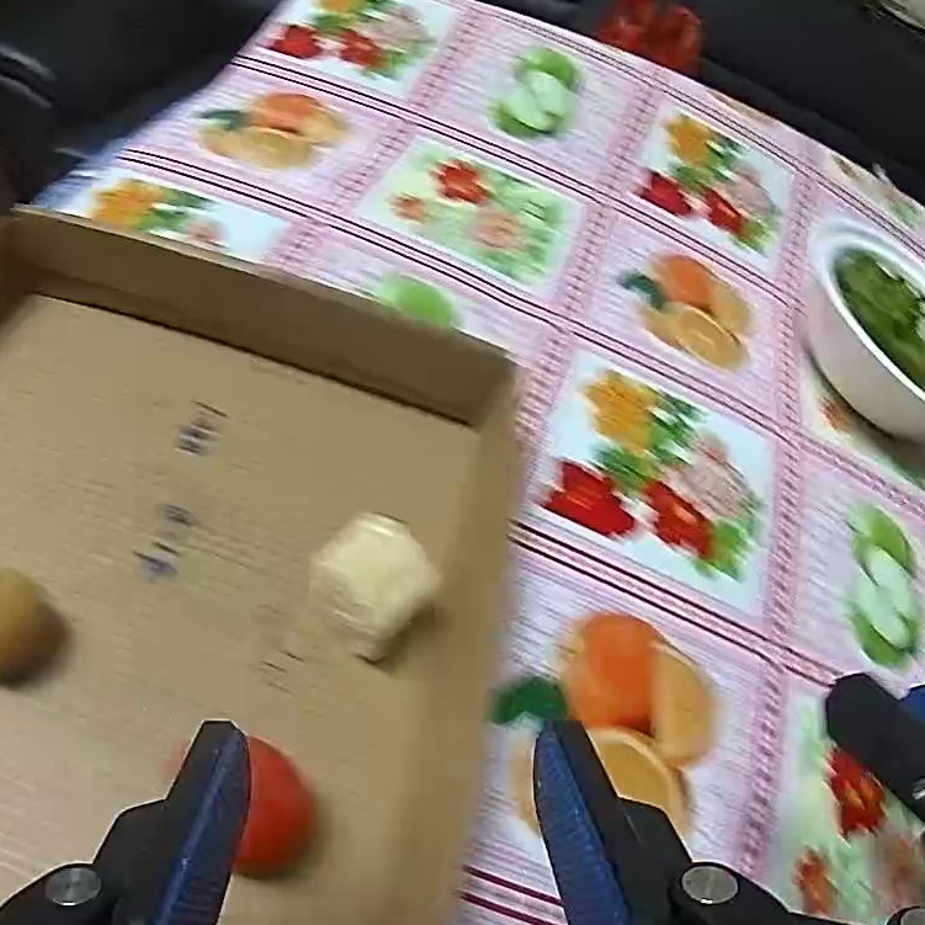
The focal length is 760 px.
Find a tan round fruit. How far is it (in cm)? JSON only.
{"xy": [6, 625], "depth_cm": 18.2}
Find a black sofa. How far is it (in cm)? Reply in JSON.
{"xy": [549, 6], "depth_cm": 108.6}
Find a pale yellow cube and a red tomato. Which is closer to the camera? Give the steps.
Pale yellow cube: pixel (375, 583), depth ≈ 21.3 cm
Red tomato: pixel (275, 807), depth ≈ 17.3 cm
Comparison: 17.3 < 21.3
Closer: red tomato
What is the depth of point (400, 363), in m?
0.273
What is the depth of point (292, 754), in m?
0.205
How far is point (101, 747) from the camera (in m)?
0.193
